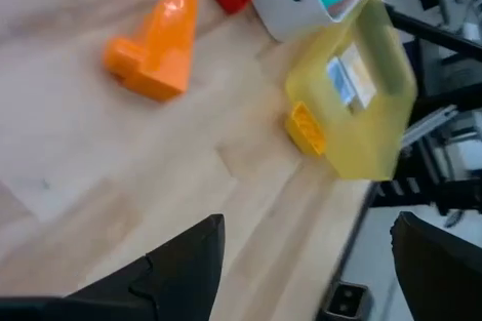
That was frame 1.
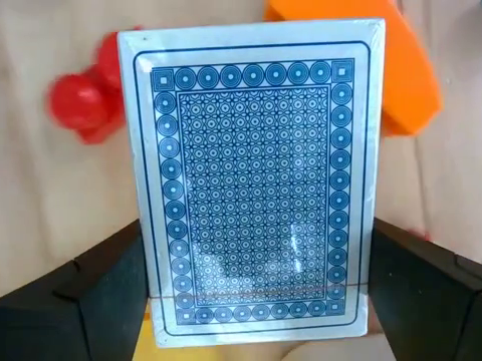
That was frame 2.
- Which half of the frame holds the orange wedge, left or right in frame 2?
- right
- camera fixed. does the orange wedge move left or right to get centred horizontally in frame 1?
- right
